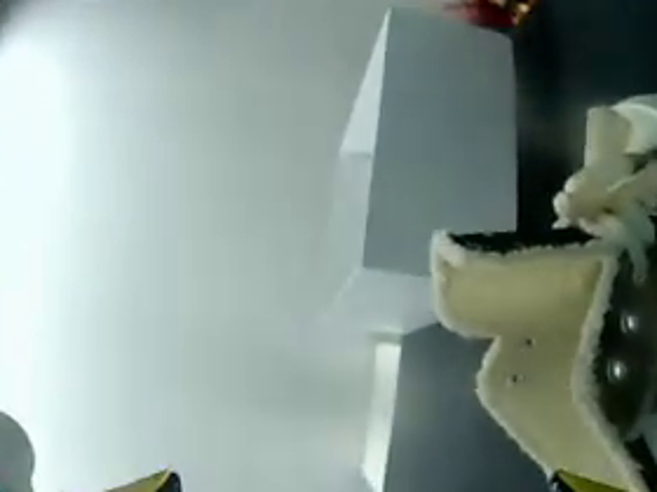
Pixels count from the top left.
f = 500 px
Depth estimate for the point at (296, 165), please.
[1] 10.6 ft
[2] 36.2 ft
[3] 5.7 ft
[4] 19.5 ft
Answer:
3
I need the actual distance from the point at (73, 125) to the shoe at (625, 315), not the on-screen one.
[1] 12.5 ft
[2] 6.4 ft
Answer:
2
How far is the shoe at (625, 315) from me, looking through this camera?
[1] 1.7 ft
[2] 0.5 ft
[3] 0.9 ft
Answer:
2
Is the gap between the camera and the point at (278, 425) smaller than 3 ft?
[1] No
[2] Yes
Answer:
1
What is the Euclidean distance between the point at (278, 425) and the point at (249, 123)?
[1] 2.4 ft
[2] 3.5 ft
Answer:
2
